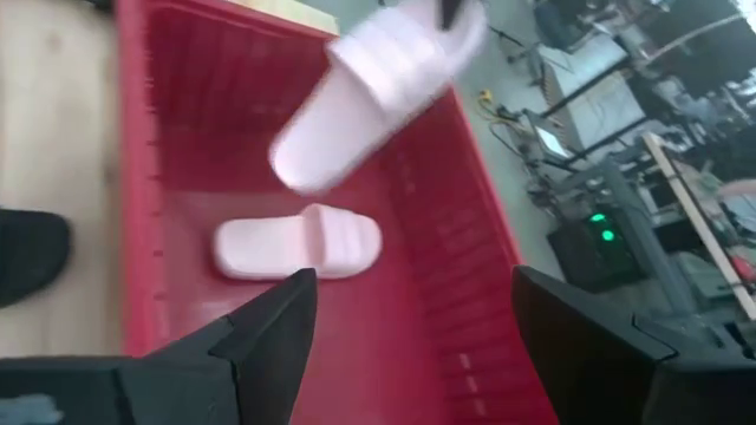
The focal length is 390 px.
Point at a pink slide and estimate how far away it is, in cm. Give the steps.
Position in the image: (397, 59)
Edge pixels: (337, 40), (406, 122)
Span in pixels = √((406 - 337)² + (122 - 40)²) = 107 px
Real span ≈ 9.8 cm
Distance = focal length × real span / span in pixels = 390 × 9.8 / 107 = 35.7 cm
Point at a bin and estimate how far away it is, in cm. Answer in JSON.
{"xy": [421, 361], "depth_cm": 59.5}
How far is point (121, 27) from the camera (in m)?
0.341
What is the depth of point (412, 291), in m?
0.647
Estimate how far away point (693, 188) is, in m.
2.386
